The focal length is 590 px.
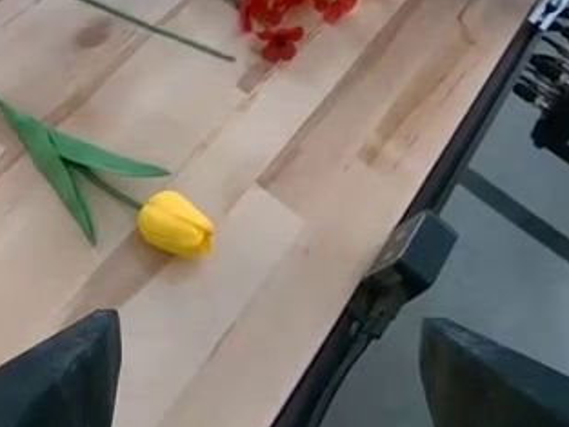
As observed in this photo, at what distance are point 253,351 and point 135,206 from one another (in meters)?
0.115

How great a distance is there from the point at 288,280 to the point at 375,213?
87mm

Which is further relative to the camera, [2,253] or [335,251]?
[335,251]

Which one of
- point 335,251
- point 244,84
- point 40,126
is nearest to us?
point 40,126

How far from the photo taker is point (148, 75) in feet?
1.350

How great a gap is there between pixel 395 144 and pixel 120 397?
0.270m

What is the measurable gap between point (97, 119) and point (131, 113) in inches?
0.93

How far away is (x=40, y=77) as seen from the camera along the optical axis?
0.384 metres

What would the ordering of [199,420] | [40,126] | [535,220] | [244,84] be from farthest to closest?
[535,220] > [244,84] > [40,126] > [199,420]

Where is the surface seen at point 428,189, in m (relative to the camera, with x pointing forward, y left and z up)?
(0.444, -0.103, 0.017)

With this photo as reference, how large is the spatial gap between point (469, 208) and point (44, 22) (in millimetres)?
1352

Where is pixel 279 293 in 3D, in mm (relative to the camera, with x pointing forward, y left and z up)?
(368, 4, -50)

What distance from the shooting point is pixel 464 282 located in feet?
4.847

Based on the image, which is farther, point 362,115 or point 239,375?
point 362,115

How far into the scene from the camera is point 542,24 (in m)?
0.574

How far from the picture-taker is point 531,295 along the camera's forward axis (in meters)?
1.524

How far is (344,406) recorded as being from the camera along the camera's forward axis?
1.238 metres

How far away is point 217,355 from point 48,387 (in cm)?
27.5

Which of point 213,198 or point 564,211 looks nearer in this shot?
point 213,198

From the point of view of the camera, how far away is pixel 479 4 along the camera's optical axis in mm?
562

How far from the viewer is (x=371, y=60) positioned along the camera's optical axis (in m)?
0.486

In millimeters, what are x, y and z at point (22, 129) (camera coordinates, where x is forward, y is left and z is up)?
(357, 165, 53)

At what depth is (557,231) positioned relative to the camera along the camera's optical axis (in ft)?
5.400
